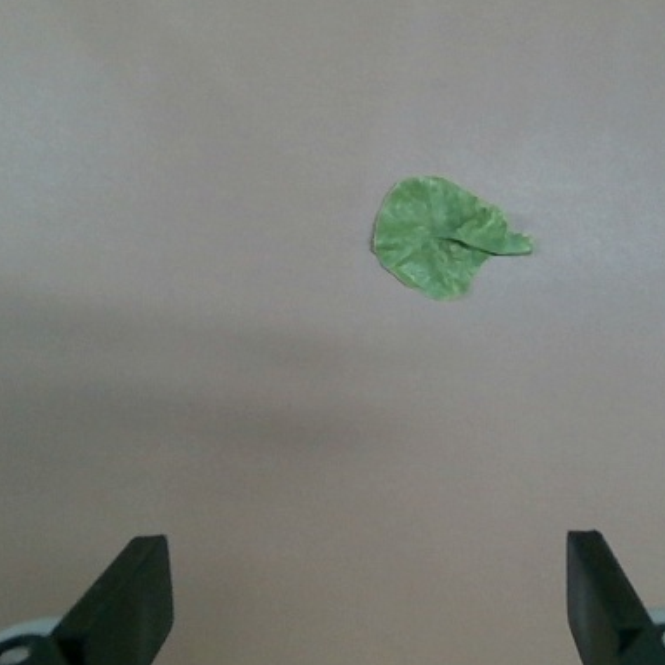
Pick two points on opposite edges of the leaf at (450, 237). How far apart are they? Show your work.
Actual size ~ 9.8 cm
Edge pixels: (421, 289), (474, 197)
Size in the image = sqrt((474 - 421)**2 + (289 - 197)**2) = 106 px
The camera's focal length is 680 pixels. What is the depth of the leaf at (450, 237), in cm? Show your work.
Depth = focal length * actual size / size in the image = 680 * 9.8 / 106 = 62.9 cm
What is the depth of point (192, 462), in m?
0.640
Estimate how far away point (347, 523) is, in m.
0.642
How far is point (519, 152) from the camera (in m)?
0.618
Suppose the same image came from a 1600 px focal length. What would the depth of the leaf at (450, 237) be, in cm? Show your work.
Depth = focal length * actual size / size in the image = 1600 * 9.8 / 106 = 147.9 cm
